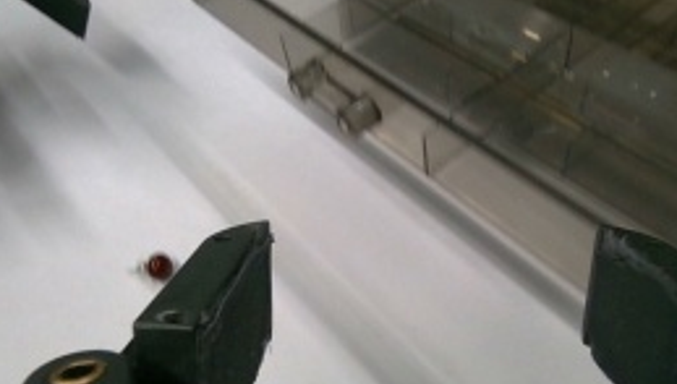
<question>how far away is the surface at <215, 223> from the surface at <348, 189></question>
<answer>0.062 m</answer>
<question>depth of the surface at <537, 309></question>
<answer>0.210 m</answer>
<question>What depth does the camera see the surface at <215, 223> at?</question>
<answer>0.260 m</answer>
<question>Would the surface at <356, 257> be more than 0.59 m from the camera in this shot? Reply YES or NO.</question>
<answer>NO</answer>
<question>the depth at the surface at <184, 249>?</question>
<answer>0.252 m</answer>
